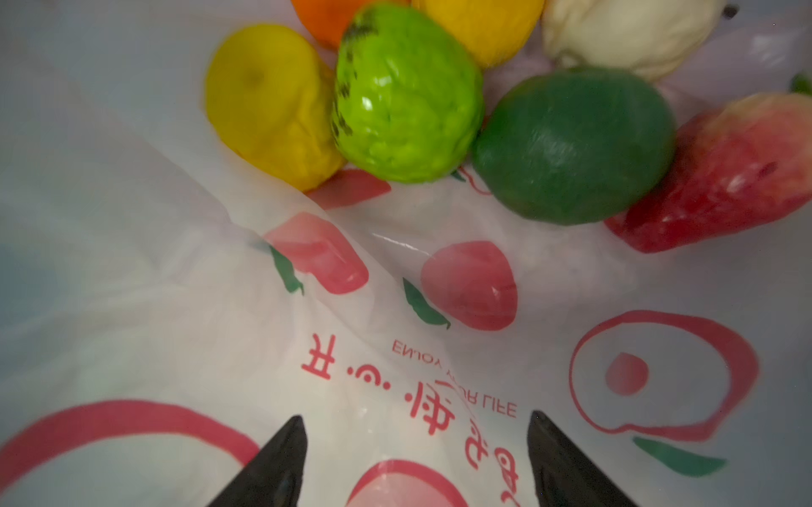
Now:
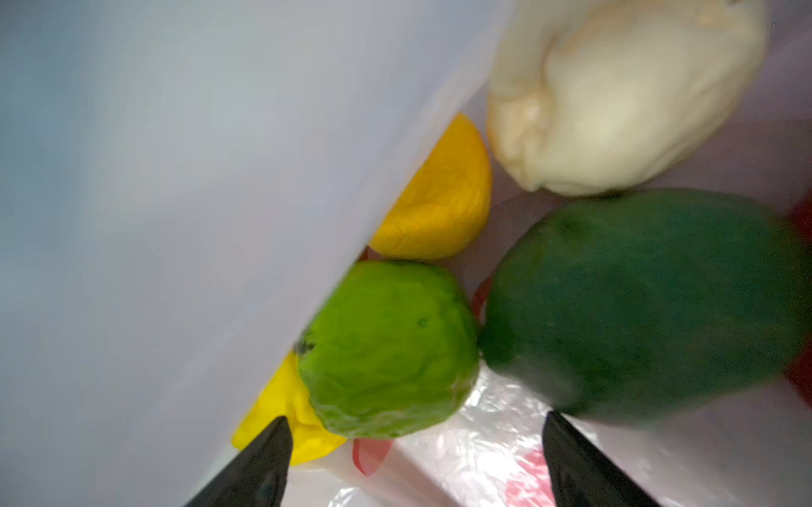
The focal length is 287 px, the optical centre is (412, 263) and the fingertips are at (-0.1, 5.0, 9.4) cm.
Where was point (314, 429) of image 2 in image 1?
[305, 134]
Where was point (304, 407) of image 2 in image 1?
[310, 105]
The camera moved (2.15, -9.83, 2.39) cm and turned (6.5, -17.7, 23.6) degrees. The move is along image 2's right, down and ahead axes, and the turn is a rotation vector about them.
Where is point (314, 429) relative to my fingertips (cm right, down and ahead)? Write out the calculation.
Same point in image 1: (305, 134)
Lens distortion: small
With the camera's turn undone = (305, 134) rotated by (-6.5, 17.7, -23.6) degrees = (367, 209)
Shift in y = 209 − 429 = -220 px
Pixels from centre = 209 − 263 = -54 px
Depth = (focal length × move down − pixels from centre × move ahead) / shift = (287 × (-9.83) − (-54) × 2.39) / (-220) = (-2821.21 − (-129.06)) / (-220) = -2692.15 / (-220) = 12.2 cm
Right of the camera ≈ -4.2 cm
Down from the camera ≈ 6.6 cm
From the fingertips = (right, down, depth) − fingertips = (-4.2, 6.6, 12.2) − (-0.1, 5.0, 9.4) = (-4.1, 1.6, 2.8) cm
If I closed now, would that point be between the fingertips? no
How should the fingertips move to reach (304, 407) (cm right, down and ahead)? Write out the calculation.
Same point in image 1: (310, 105)
Lens distortion: small, but non-square pixels can throw off triangulation
Depth ≈ 12.9 cm
Right of the camera ≈ -4.9 cm
Down from the camera ≈ 6.1 cm
From the fingertips = (right, down, depth) − fingertips = (-4.9, 6.1, 12.9) − (-0.1, 5.0, 9.4) = (-4.8, 1.1, 3.5) cm
If I closed now, would that point be between the fingertips? no
